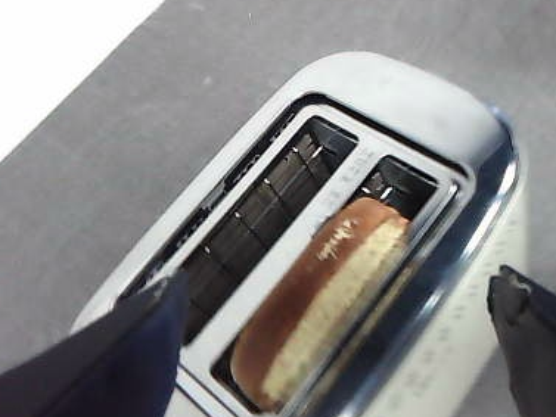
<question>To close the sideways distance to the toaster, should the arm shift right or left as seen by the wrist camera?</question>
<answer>right</answer>
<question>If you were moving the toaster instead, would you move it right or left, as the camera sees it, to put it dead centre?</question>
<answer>left</answer>
